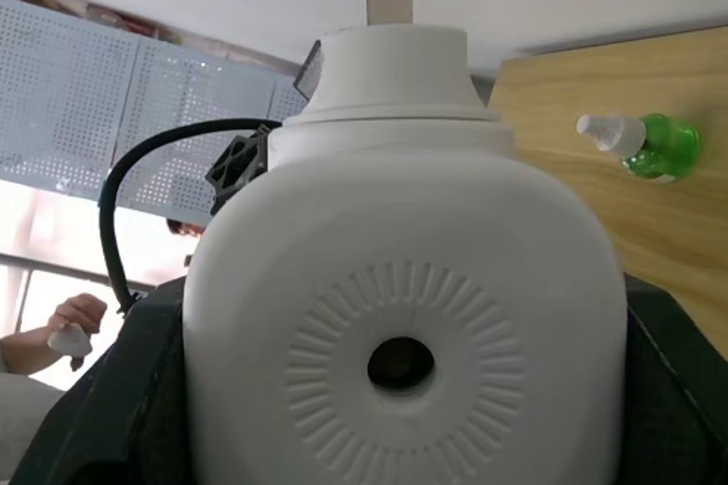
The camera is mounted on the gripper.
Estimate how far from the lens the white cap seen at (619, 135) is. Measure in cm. Roughly 37.7 centimeters.
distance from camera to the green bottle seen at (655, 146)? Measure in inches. I'd say 15.1 inches.
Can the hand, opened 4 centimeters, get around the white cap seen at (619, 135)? Yes.
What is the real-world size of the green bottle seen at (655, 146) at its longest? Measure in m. Roughly 0.070 meters at its longest.
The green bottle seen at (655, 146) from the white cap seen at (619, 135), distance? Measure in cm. About 2.8 centimeters apart.
